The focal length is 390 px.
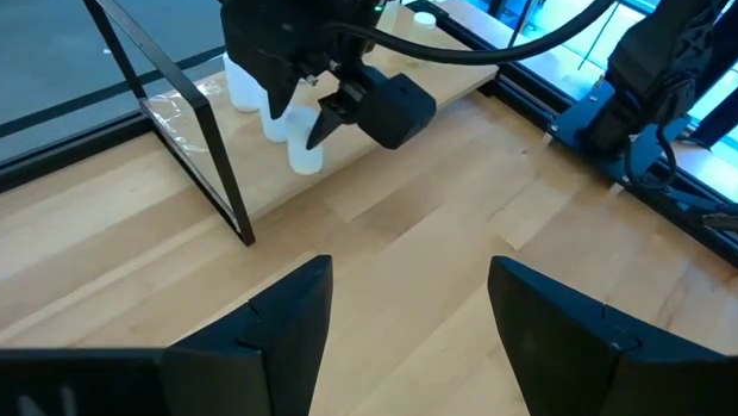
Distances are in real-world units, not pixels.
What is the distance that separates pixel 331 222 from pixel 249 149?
0.370 ft

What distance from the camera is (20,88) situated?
163.7 cm

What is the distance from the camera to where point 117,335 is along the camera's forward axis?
1.061 feet

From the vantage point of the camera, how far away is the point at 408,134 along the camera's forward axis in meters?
0.266

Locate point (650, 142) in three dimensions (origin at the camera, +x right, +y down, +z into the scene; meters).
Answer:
(0.366, -0.085, 0.491)

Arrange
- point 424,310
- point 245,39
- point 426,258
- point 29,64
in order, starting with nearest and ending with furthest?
point 245,39
point 424,310
point 426,258
point 29,64

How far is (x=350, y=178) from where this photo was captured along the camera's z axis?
1.466 feet

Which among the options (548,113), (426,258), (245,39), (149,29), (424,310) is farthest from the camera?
(149,29)

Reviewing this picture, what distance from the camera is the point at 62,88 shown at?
65.60 inches

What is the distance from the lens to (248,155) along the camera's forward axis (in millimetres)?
393

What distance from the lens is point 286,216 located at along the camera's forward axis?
40.8 centimetres

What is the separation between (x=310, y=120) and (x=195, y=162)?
0.126m

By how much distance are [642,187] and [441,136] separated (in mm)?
253

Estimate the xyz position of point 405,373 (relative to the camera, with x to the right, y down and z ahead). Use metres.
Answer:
(0.031, 0.142, 0.329)

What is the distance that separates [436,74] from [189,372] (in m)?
0.511

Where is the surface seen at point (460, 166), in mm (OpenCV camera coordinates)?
(113, -52, 477)

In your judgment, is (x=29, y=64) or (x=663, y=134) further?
(x=29, y=64)

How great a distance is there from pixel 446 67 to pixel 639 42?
0.216 metres

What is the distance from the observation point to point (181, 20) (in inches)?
80.01

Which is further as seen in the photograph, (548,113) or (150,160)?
(548,113)

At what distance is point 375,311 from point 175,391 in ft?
1.078

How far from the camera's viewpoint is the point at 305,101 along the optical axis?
17.58 inches

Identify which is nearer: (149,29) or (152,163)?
(152,163)
